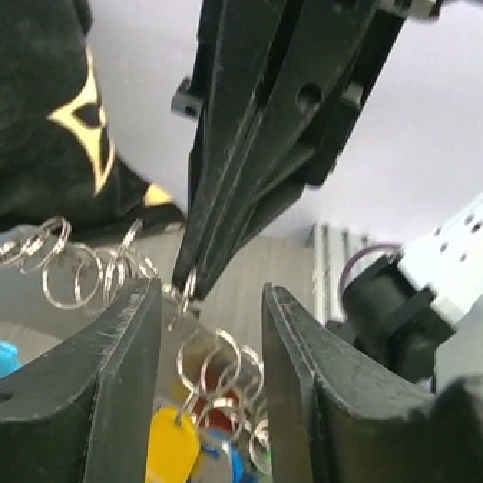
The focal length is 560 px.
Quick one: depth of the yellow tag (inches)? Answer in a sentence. The camera's distance to the yellow tag comes out to 8.1 in.
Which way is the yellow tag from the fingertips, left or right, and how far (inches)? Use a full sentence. Relative to the jaws, the side-to-side position of the yellow tag is 0.5 in to the left.
